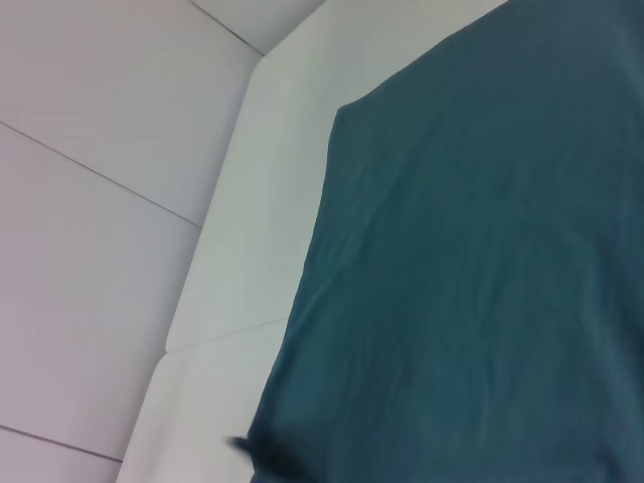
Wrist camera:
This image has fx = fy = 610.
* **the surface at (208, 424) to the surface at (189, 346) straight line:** 16 centimeters
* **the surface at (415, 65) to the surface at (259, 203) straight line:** 31 centimeters
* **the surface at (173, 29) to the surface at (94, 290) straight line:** 48 centimeters
